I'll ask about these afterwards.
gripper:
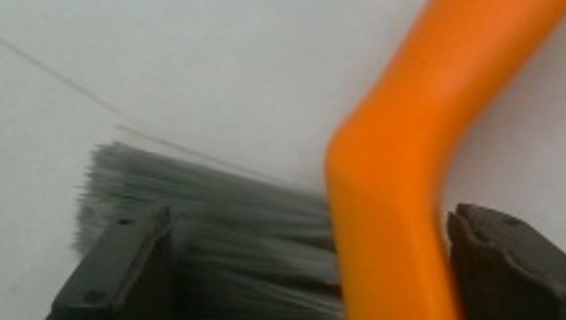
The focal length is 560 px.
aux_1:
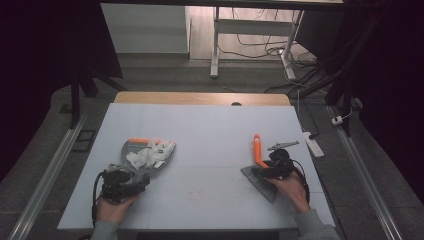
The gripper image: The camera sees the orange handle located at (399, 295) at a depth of 8.4 cm.
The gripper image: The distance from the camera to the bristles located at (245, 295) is 9.9 cm.
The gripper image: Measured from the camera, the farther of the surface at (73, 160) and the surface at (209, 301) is the surface at (73, 160).
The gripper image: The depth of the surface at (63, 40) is 15.8 cm.
